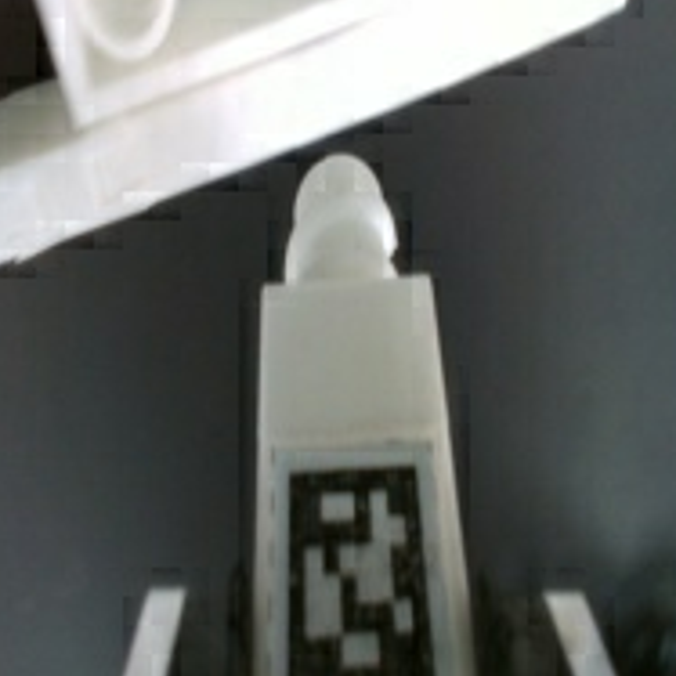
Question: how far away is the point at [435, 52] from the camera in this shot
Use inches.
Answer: Approximately 7.8in

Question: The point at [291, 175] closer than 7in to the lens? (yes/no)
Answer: No

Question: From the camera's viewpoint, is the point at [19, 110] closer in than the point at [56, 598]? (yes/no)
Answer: Yes

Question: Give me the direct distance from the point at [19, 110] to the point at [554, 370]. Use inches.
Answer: Approximately 10.5in

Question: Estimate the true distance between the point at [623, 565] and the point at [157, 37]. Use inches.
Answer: Approximately 14.7in

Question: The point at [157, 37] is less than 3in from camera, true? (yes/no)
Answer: No

